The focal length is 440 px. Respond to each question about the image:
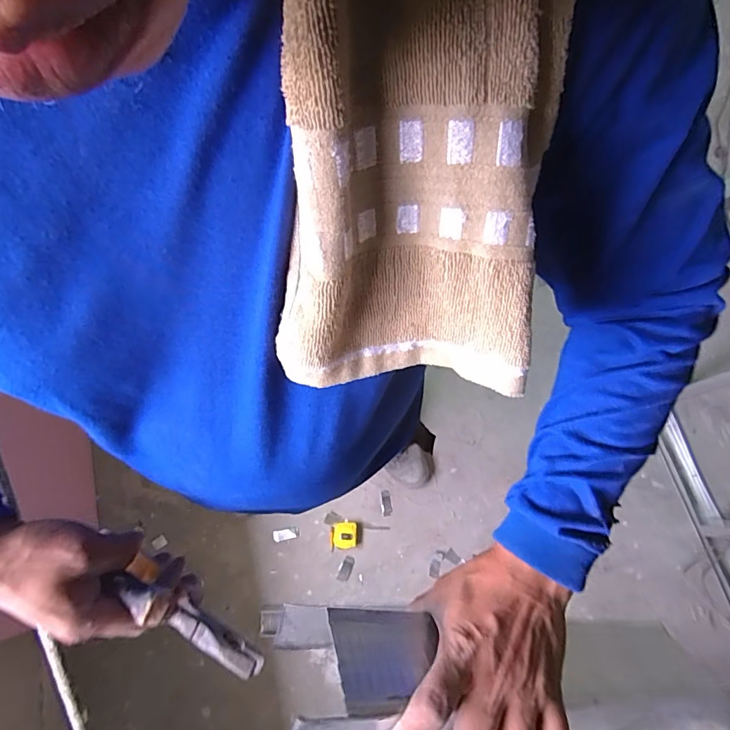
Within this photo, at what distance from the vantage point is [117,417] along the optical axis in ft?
0.919

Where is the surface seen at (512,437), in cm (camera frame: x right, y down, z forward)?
(46.5, 23.0, 139.9)

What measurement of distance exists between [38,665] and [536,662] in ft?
4.340

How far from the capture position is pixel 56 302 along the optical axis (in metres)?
0.208

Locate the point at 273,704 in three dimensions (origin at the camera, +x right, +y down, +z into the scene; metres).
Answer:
(-0.237, 0.883, 1.153)

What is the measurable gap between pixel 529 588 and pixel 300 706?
3.746 feet

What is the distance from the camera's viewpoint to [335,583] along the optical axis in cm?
125.8

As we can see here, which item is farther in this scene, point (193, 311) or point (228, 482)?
point (228, 482)

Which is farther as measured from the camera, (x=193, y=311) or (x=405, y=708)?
(x=405, y=708)

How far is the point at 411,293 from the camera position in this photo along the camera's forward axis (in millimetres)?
226

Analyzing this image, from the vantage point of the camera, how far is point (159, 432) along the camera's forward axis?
0.970 ft

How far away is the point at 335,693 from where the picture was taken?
3.727ft

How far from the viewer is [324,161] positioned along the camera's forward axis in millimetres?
160

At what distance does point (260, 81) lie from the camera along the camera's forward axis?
0.532 feet

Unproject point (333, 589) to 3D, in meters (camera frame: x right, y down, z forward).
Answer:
(-0.088, 0.634, 1.251)

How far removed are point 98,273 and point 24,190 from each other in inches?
1.64

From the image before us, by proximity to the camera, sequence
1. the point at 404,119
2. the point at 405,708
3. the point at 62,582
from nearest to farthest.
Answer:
the point at 404,119 → the point at 405,708 → the point at 62,582

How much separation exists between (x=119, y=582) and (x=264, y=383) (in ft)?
0.692

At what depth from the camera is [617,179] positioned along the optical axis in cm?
23.1

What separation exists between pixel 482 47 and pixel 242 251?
0.125 metres

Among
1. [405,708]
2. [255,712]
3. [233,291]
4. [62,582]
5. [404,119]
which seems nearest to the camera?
[404,119]

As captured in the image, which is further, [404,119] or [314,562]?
[314,562]

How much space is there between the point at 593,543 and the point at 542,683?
9.7cm
